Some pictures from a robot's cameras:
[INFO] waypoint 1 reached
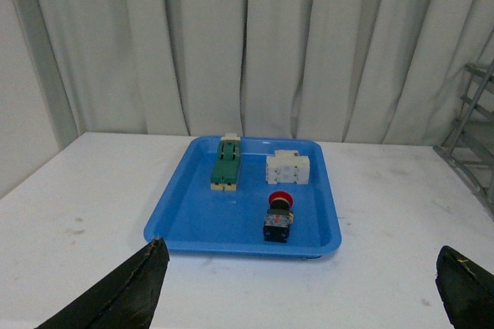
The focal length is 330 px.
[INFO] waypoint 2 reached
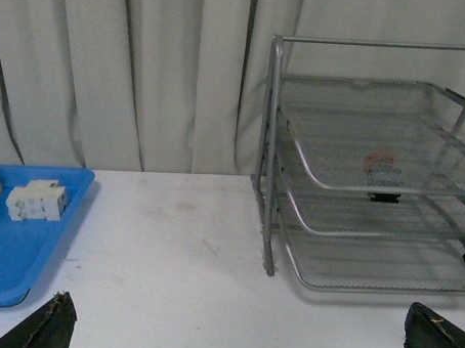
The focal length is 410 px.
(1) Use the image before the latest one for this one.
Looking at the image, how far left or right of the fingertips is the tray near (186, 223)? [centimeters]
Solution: 13 centimeters to the left.
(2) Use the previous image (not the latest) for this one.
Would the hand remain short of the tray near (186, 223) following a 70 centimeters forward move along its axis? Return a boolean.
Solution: False
